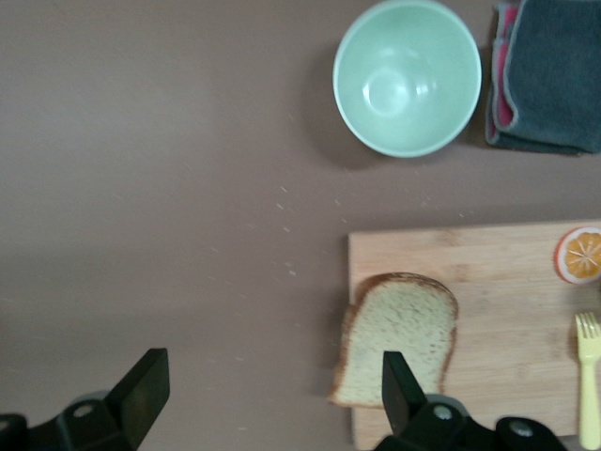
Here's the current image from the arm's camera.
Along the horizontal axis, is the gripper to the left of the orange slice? yes
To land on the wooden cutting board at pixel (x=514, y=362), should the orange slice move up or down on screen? down
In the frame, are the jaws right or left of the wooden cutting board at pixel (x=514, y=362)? left
